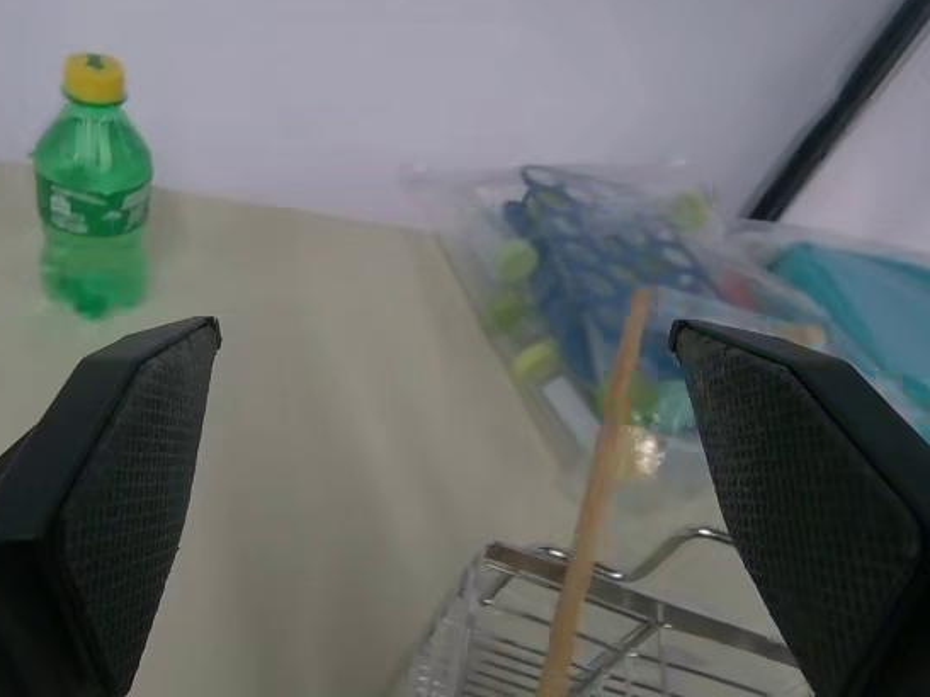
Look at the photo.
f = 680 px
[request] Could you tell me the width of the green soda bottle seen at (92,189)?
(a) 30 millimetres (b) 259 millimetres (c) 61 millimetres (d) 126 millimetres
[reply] c
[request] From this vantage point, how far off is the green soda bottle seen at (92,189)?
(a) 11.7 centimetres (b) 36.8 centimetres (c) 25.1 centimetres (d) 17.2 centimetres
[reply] b
